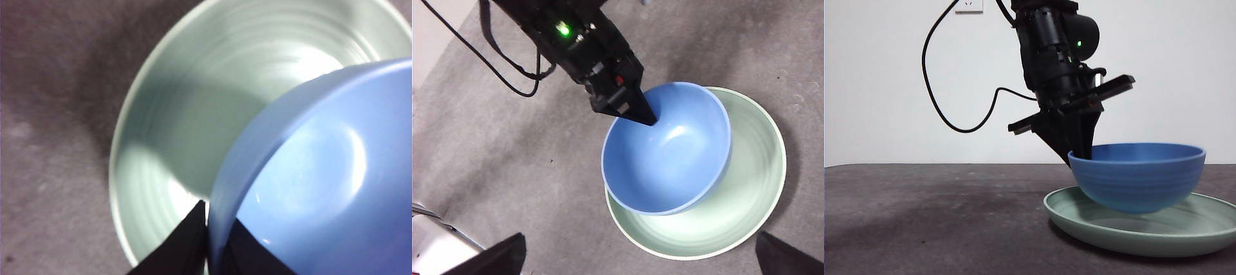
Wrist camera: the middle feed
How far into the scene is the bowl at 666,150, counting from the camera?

The bowl at 666,150 sits about 36 cm away.

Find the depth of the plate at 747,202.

32 cm from the camera.

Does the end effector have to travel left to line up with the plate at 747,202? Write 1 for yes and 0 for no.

0

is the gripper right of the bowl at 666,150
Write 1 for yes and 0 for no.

0

